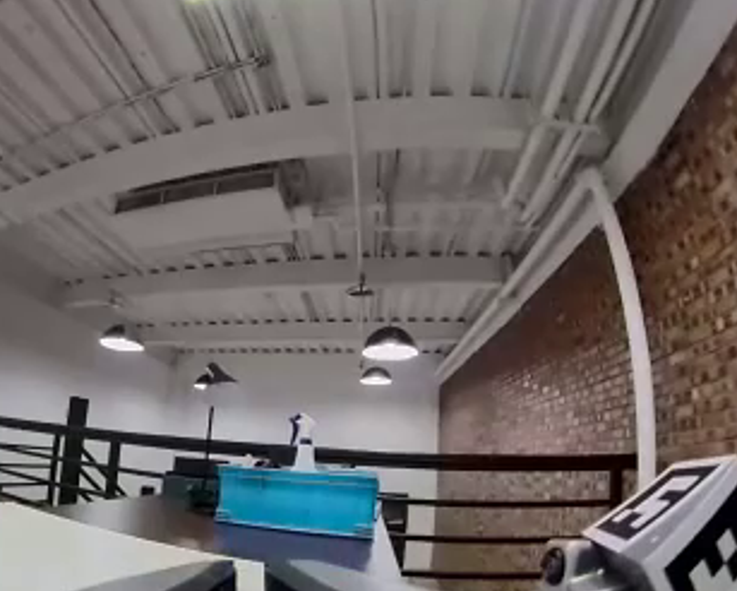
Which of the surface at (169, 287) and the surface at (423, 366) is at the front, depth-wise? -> The surface at (169, 287), it seems.
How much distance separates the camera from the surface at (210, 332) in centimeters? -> Depth: 484 cm.
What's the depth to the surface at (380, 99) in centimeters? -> Maybe 219 cm.
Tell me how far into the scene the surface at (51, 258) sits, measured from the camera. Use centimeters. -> It's 323 cm away.
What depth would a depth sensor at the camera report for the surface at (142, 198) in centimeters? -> I'd say 247 cm.
